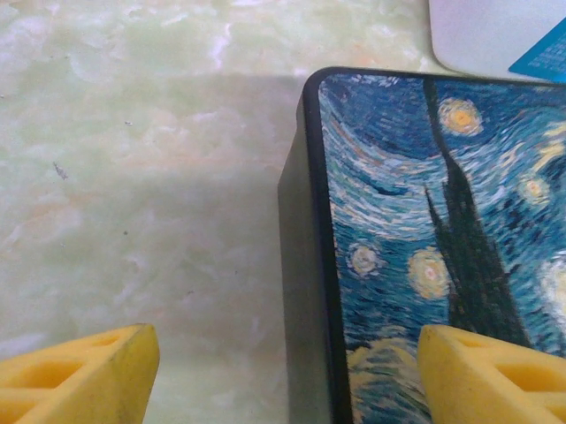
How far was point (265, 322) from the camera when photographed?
0.175 meters

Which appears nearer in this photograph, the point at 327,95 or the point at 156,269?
the point at 327,95

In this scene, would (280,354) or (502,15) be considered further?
(502,15)

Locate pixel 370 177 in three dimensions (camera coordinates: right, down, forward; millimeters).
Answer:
(29, -11, 114)

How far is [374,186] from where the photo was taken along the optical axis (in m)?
0.112

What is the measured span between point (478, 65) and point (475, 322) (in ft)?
0.694

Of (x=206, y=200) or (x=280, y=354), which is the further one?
(x=206, y=200)

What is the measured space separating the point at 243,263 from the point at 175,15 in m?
0.177

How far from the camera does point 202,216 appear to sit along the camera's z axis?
0.621ft

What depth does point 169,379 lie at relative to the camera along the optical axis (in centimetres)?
16.0

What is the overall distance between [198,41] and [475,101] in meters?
0.178

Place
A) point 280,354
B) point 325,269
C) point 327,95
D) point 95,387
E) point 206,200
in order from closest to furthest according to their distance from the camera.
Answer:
point 95,387
point 325,269
point 327,95
point 280,354
point 206,200

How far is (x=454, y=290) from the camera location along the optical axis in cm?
10.4

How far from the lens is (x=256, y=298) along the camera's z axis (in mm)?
179

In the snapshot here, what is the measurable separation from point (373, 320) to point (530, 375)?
0.126 ft

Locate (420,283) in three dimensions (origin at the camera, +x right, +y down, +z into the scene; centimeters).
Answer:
(4.1, 2.1, 10.4)

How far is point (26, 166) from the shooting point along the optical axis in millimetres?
184

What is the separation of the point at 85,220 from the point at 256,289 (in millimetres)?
96

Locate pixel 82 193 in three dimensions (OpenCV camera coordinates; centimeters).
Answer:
(-10.7, -1.0, 18.4)

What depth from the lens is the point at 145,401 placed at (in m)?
0.088

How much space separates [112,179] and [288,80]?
0.126m

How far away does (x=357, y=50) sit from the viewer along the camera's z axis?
24.9 cm

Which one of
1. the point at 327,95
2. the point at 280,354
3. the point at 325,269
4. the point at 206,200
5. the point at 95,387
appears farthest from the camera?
the point at 206,200
